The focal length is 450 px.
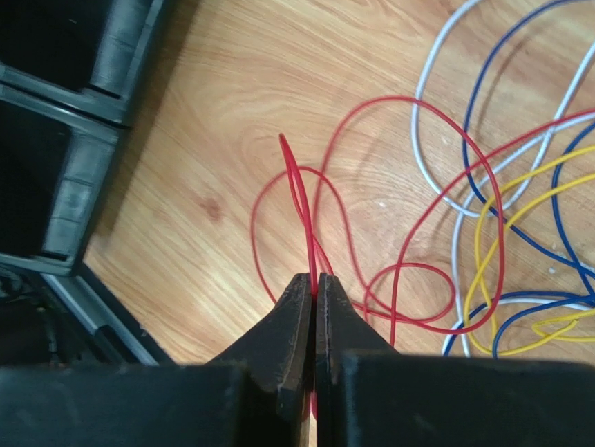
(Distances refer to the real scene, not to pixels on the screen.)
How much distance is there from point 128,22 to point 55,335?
257 mm

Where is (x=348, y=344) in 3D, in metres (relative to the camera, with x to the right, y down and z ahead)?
(0.010, 0.023, 0.084)

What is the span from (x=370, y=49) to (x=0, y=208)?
0.273 meters

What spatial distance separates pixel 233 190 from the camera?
26.4 centimetres

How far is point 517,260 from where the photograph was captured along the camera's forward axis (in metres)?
0.186

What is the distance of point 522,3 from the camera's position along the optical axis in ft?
0.564

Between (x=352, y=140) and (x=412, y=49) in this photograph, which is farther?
(x=352, y=140)

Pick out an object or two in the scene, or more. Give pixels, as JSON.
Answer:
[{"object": "thin red cable", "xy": [307, 212]}]

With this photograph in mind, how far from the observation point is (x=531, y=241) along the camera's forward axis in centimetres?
17.8

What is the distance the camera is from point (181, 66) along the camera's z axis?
0.893ft

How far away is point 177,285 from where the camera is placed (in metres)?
0.302

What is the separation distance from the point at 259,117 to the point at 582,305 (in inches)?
7.06

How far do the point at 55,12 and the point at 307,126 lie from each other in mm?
223

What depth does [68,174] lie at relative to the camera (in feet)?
0.892

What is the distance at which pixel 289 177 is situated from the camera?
0.239m

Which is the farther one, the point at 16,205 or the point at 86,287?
the point at 86,287

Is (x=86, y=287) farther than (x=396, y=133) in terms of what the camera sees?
Yes

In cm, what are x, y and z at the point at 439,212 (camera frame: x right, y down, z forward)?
(6.5, -0.5, 20.1)
